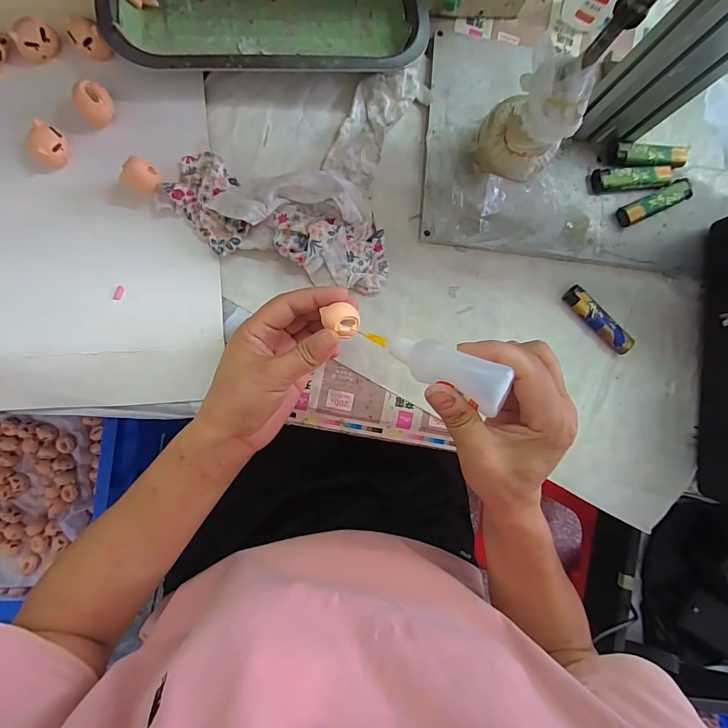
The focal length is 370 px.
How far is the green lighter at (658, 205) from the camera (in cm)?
36.9
